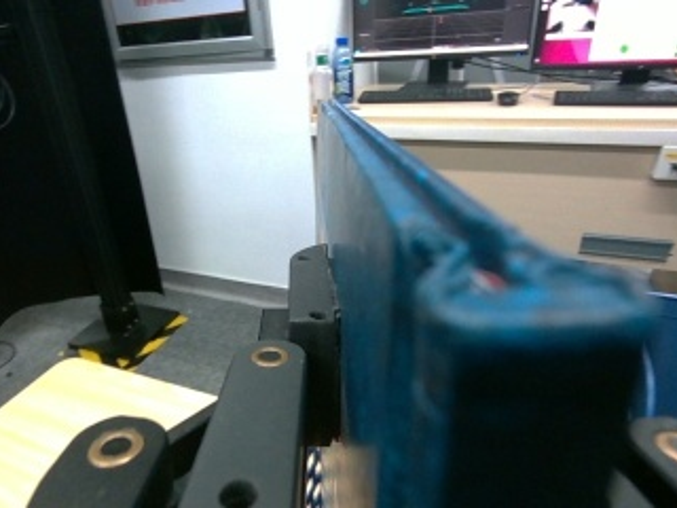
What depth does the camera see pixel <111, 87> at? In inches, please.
52.5
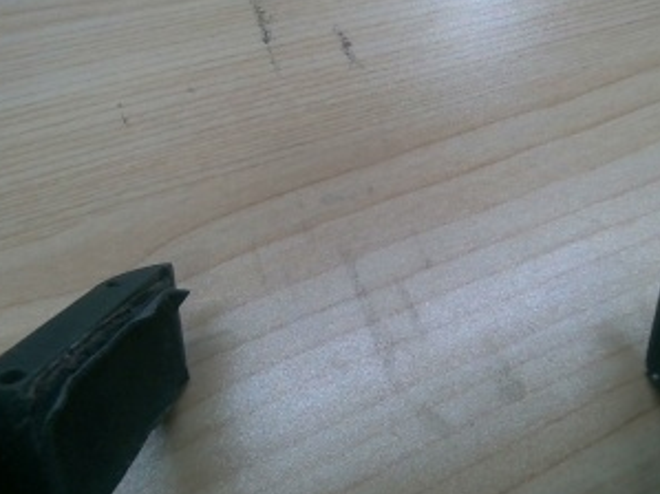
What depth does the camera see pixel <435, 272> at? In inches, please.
4.1
